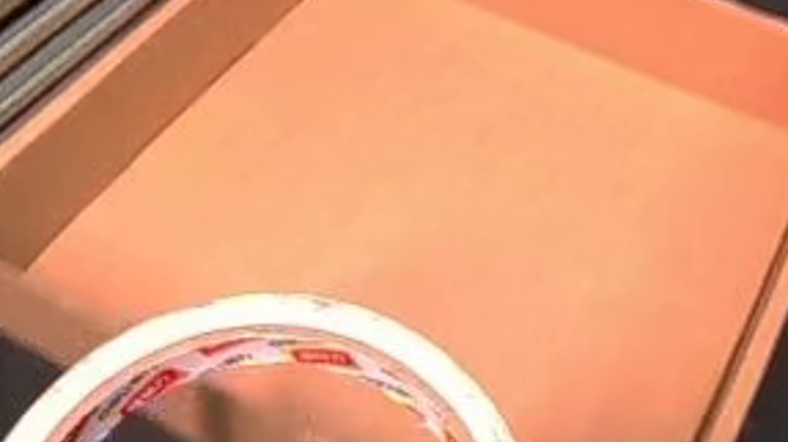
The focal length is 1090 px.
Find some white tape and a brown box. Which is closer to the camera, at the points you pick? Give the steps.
White tape: pixel (262, 330), depth ≈ 19.1 cm
Brown box: pixel (437, 116), depth ≈ 35.9 cm
Comparison: 19.1 < 35.9
Closer: white tape
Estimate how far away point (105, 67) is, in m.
0.308
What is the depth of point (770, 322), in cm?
26.8
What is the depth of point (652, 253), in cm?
32.5
